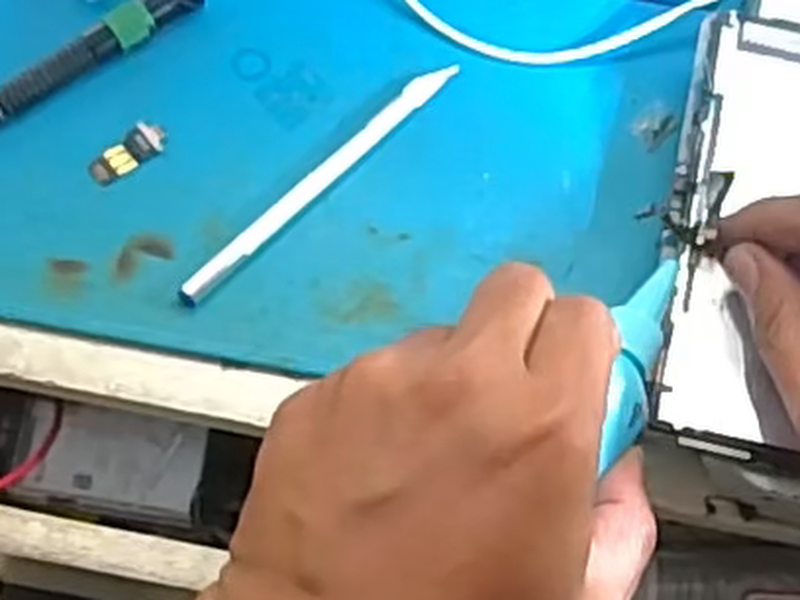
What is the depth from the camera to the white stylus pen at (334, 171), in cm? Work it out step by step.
Edges: (181, 302), (451, 65)
Actual size across the view ≈ 13.3 cm
Size in the image = √((451 − 181)² + (302 − 65)²) = 359 px
Focal length ≈ 1130 px
Depth = focal length × actual size / size in the image = 1130 × 13.3 / 359 = 41.9 cm
